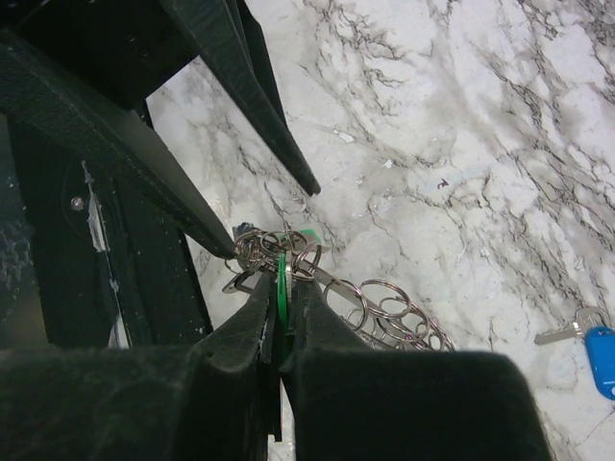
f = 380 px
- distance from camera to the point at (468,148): 12.0 inches
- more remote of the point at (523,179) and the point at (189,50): the point at (523,179)
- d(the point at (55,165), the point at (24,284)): 4.2 inches
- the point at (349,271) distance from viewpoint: 11.4 inches
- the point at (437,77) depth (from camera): 12.6 inches
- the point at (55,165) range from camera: 13.0 inches
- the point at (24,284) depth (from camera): 12.1 inches
